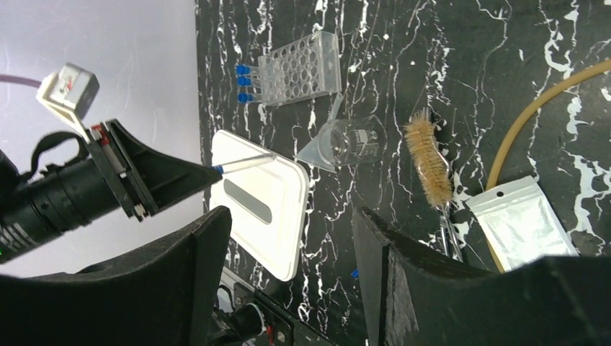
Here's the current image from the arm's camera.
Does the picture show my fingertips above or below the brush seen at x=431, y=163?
Below

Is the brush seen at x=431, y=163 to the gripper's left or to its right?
Right

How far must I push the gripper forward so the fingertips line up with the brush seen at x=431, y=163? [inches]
About 4.8 in

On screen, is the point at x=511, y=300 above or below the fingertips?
Below

